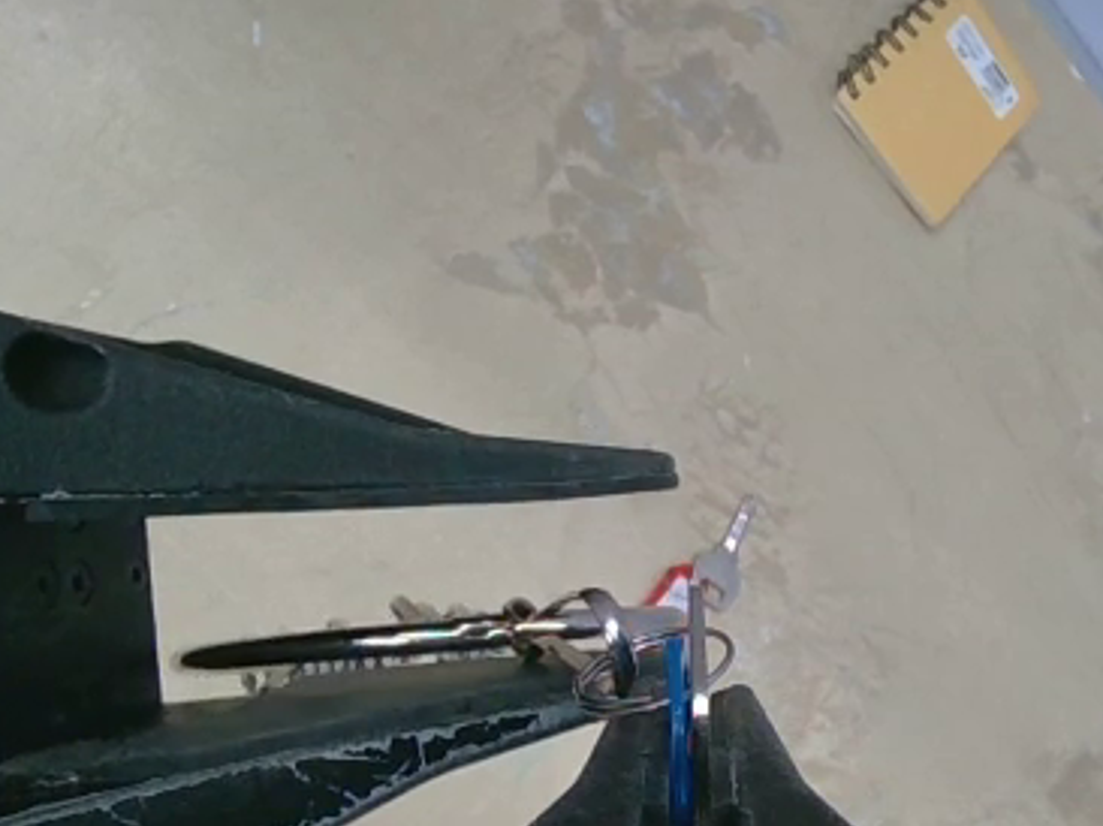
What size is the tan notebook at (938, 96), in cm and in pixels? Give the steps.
True span ≈ 8.3 cm
Opposite edges: (878, 36), (995, 153)
Apparent span = sqrt((995 - 878)^2 + (153 - 36)^2) = 165 px
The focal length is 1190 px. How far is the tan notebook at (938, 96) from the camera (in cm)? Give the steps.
Depth = focal length * true span / apparent span = 1190 * 8.3 / 165 = 59.9 cm
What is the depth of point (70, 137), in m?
0.410
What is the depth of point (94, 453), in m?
0.114
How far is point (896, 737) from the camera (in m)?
0.567
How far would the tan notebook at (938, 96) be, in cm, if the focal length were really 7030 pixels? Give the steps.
Depth = focal length * true span / apparent span = 7030 * 8.3 / 165 = 353.6 cm
